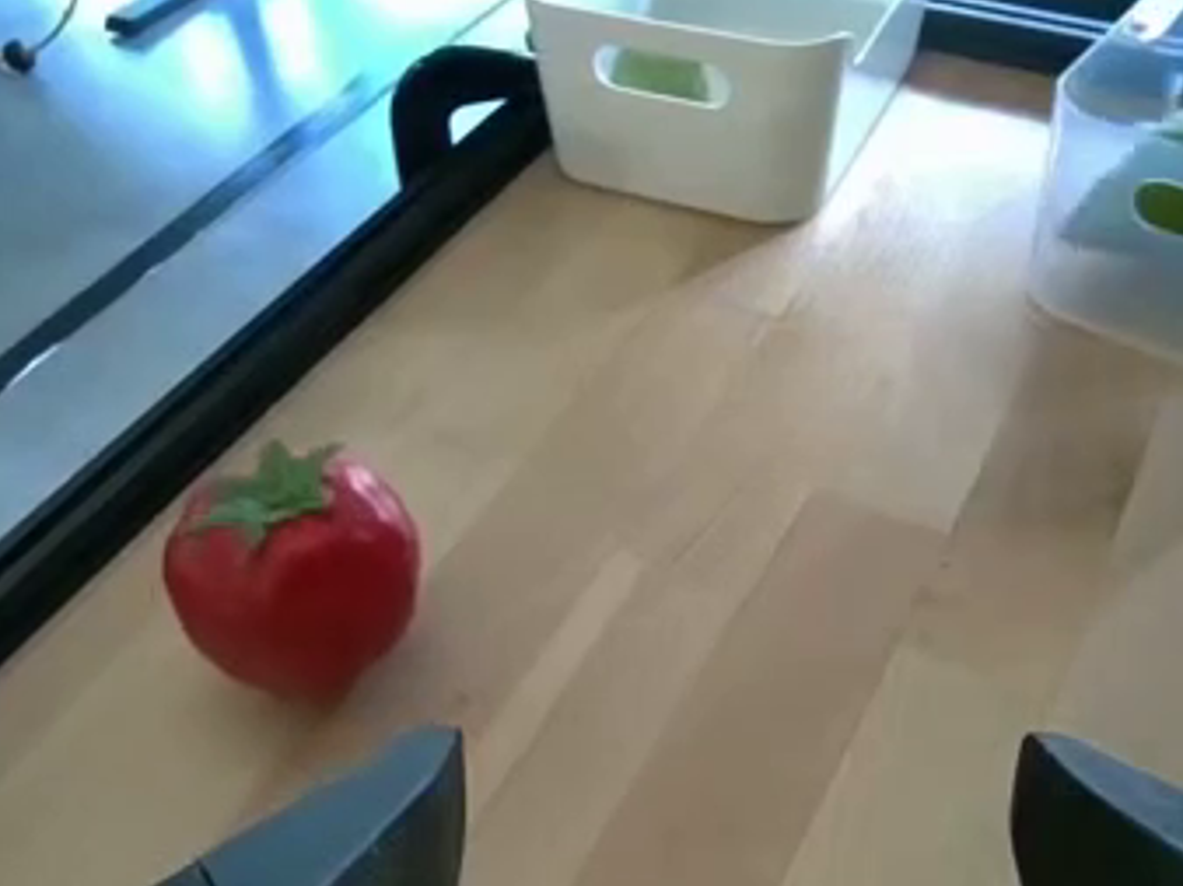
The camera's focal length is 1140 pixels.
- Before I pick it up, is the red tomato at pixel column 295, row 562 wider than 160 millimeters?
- Nope
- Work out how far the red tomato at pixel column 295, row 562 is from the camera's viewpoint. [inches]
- 11.5 inches
